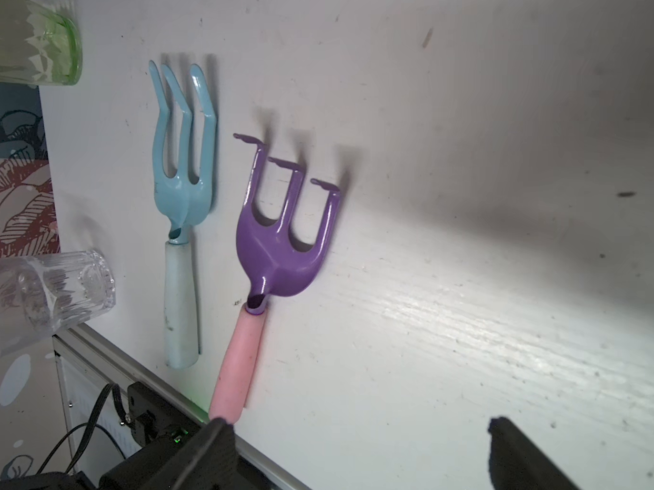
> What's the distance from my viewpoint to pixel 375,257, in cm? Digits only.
17.8
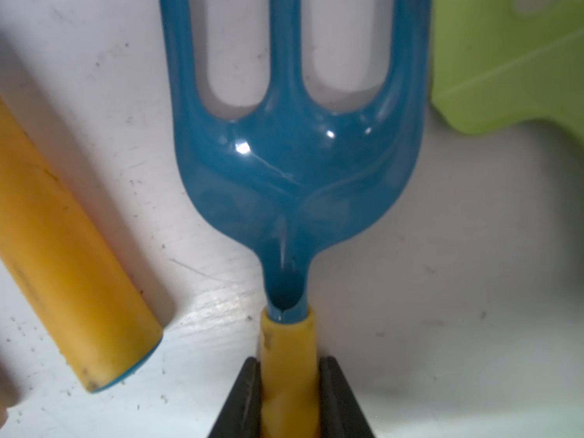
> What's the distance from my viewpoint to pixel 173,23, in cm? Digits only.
7.3
